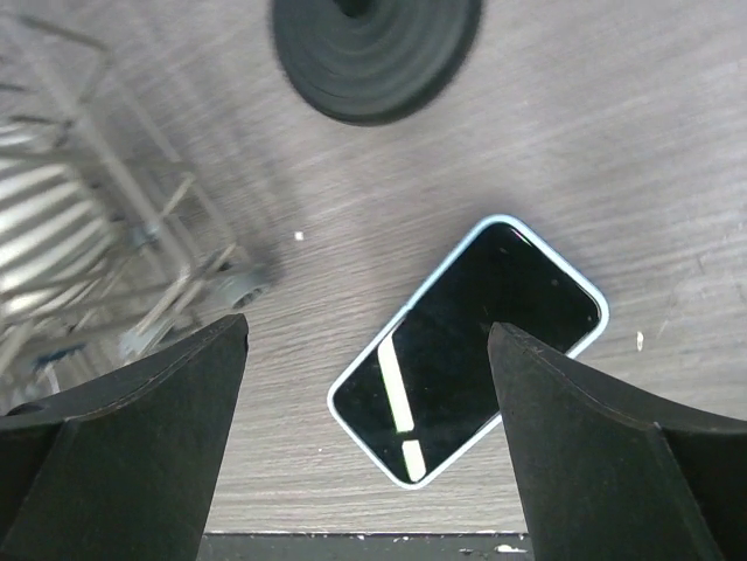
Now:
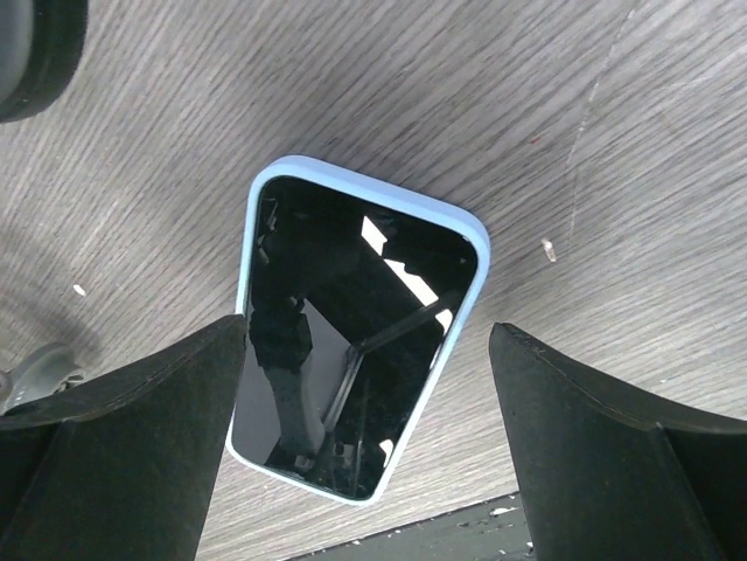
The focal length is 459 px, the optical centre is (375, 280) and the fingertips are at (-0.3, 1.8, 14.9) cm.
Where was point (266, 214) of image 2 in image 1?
[480, 240]
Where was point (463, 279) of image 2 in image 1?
[583, 332]
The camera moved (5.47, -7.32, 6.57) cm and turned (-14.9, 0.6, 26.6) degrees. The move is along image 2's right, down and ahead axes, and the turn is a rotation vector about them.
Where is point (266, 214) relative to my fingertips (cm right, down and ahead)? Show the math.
In image 1: (480, 240)
Lens distortion: small
Corrected for the turn = (480, 240) rotated by (14.9, -0.6, -26.6) degrees = (423, 72)
Disparity in x = 423 - 266 = 157 px
Pixels from centre = 423 - 375 = 48 px
Depth = (focal length · move right - pixels from centre · move ahead) / disparity = (459 · 5.47 - 48 · 6.57) / 157 = (2510.73 - 315.36) / 157 = 2195.37 / 157 = 14.0 cm
Right of the camera = (x - centre x) · depth / focal length = (266 - 375) · 14.0 / 459 = -3.3 cm
Down from the camera = (y - centre y) · depth / focal length = (214 - 280) · 14.0 / 459 = -2.0 cm
Offset = (right, down, depth) - fingertips = (-3.3, -2.0, 14.0) - (-0.3, 1.8, 14.9) = (-3.0, -3.8, -0.9) cm
Would closing now pinch that exact spot? no
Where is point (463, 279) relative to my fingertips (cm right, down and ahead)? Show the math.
In image 1: (583, 332)
Lens distortion: small
Corrected for the turn = (583, 332) rotated by (14.9, -0.6, -26.6) degrees = (557, 115)
Disparity in y = 115 - 279 = -164 px
Pixels from centre = 115 - 280 = -165 px
Depth = (focal length · move down - pixels from centre · move ahead) / disparity = (459 · (-7.32) - (-165) · 6.57) / (-164) = (-3359.88 - (-1084.05)) / (-164) = -2275.83 / (-164) = 13.9 cm
Right of the camera = (x - centre x) · depth / focal length = (463 - 375) · 13.9 / 459 = 2.7 cm
Down from the camera = (y - centre y) · depth / focal length = (279 - 280) · 13.9 / 459 = 0.0 cm
Offset = (right, down, depth) - fingertips = (2.7, 0.0, 13.9) - (-0.3, 1.8, 14.9) = (3.0, -1.8, -1.0) cm
Would closing now pinch that exact spot? no
